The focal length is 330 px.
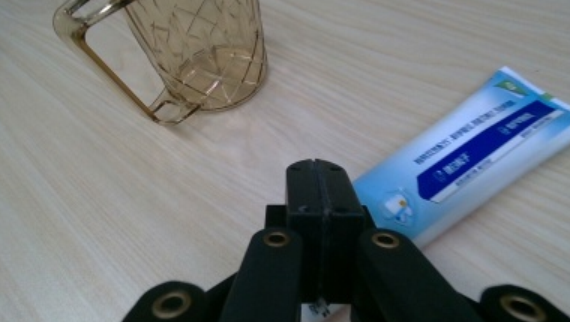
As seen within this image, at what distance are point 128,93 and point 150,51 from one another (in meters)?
0.029

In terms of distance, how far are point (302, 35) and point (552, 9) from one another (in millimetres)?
179

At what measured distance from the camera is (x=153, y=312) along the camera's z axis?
53 mm

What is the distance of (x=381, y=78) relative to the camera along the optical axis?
0.706ft

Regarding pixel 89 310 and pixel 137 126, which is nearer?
pixel 89 310

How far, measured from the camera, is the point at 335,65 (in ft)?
0.743

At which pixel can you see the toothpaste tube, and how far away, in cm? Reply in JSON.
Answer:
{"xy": [480, 155], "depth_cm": 14.9}

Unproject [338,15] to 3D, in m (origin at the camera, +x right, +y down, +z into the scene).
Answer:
(0.042, -0.114, 0.256)

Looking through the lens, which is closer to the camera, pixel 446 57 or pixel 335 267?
pixel 335 267

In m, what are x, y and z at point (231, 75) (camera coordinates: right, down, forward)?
(-0.032, -0.052, 0.196)

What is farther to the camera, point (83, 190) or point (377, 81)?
point (377, 81)

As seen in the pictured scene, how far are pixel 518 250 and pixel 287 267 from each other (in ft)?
0.460

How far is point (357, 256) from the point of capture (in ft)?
0.231

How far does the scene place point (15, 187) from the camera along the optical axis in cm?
19.9

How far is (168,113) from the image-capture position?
209 millimetres

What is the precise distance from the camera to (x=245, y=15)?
0.178 meters

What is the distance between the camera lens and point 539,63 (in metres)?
0.208

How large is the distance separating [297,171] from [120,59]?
0.219 meters
